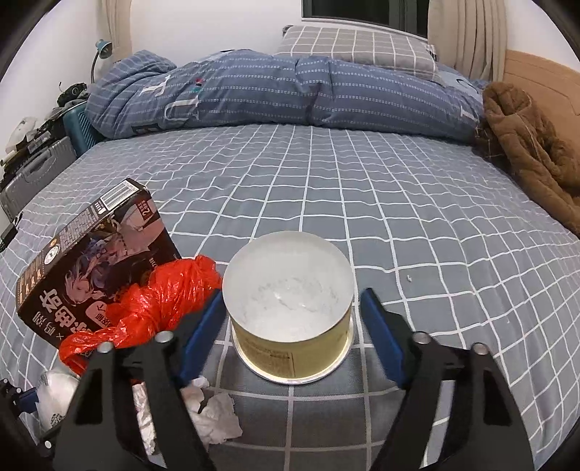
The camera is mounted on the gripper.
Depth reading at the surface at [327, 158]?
approx. 41.1 centimetres
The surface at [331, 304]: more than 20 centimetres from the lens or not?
no
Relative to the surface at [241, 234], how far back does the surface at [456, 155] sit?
approx. 27.8 centimetres
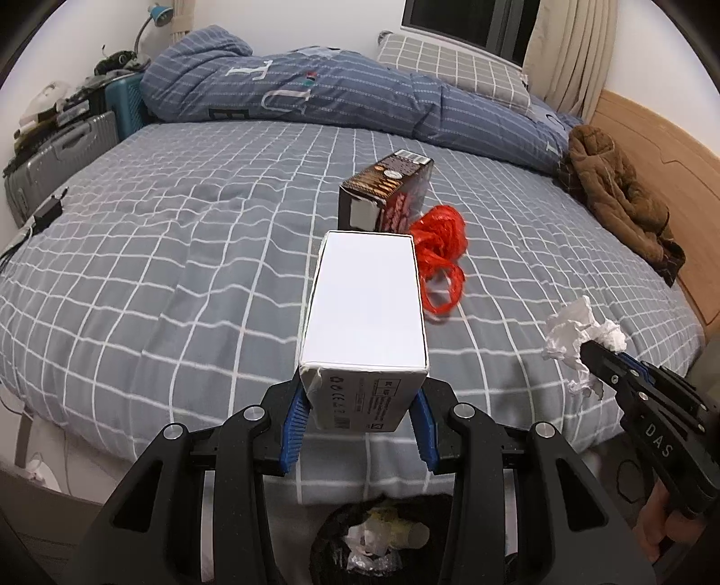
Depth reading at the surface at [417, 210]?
approx. 31.5 centimetres
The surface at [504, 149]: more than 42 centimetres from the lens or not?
yes
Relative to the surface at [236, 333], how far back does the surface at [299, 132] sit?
approx. 45.9 centimetres
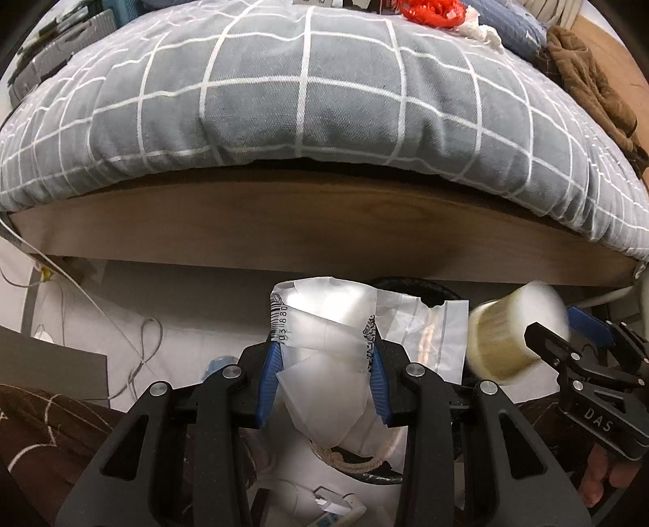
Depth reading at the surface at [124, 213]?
approx. 18.7 centimetres
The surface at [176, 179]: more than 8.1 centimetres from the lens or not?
yes
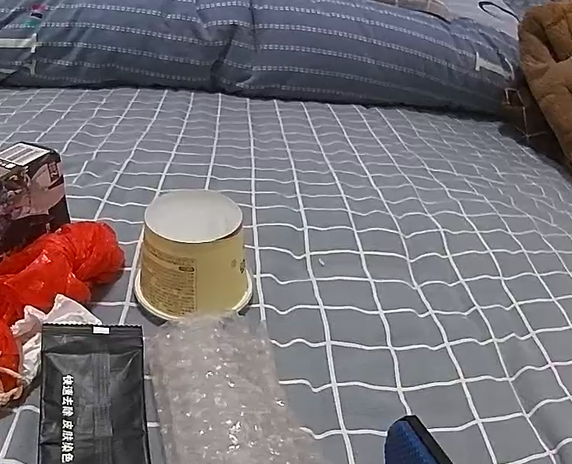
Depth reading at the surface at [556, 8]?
approx. 78.3 centimetres
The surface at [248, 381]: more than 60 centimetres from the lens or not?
no
